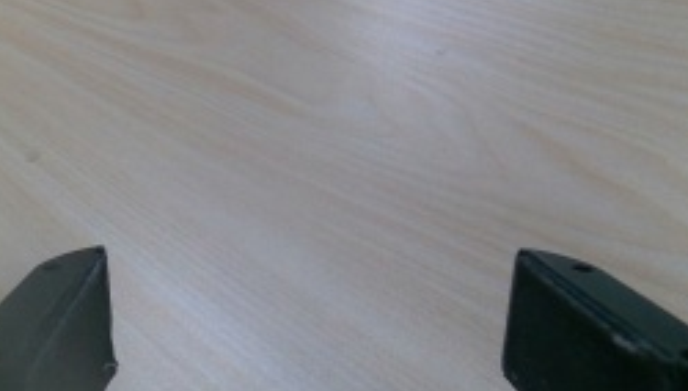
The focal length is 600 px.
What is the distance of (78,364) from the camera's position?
0.259ft

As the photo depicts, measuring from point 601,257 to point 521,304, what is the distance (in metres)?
0.09

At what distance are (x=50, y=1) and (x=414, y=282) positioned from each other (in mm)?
248

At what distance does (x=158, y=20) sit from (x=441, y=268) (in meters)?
0.18

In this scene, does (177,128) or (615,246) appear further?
(177,128)

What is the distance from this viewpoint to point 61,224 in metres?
0.20

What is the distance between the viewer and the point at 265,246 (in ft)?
0.60

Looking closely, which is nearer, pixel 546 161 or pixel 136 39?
pixel 546 161

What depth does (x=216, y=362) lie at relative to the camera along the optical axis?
158 mm

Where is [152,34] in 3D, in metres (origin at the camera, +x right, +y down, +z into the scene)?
(-0.087, -0.073, 0.269)

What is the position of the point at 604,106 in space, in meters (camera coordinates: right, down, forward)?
(0.084, -0.029, 0.213)

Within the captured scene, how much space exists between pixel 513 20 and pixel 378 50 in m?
0.05

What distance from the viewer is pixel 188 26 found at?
270mm

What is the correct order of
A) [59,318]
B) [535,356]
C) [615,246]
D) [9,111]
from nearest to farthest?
1. [59,318]
2. [535,356]
3. [615,246]
4. [9,111]

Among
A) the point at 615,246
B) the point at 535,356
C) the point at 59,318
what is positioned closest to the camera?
the point at 59,318

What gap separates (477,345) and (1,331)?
0.12 metres

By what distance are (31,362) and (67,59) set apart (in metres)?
0.23

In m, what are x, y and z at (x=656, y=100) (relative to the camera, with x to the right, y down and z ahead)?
(0.100, -0.030, 0.213)

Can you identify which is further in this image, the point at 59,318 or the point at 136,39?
the point at 136,39

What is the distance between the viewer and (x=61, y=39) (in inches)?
10.81

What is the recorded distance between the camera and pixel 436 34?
9.76 inches

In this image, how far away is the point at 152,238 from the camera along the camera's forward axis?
0.19 metres

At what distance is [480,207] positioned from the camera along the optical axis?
0.19m
